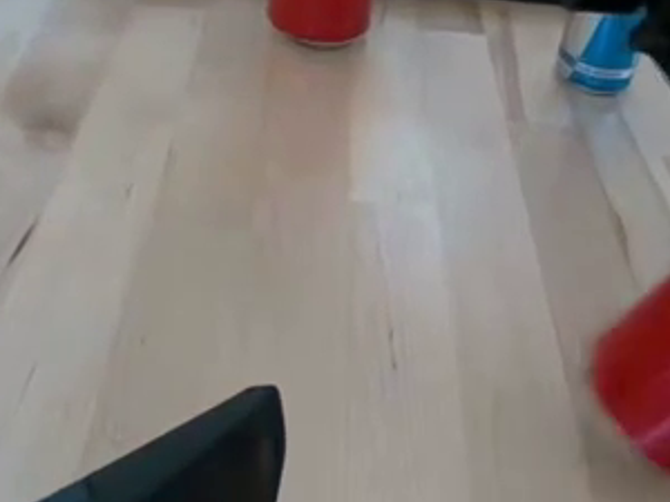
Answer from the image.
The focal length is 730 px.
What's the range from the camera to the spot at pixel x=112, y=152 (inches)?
15.8
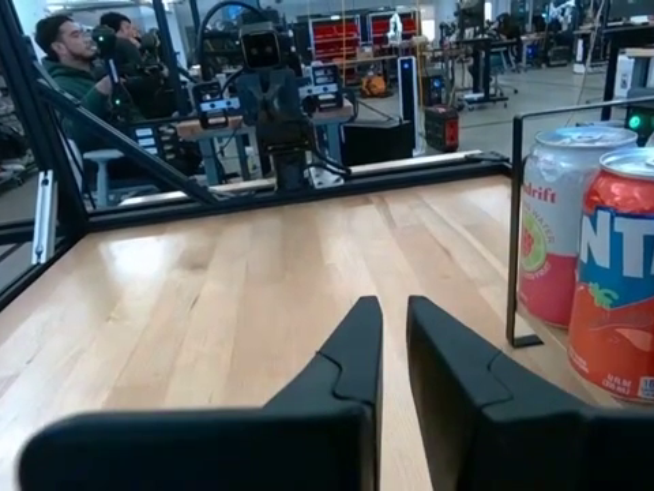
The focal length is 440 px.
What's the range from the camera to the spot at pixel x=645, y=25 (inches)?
126.2
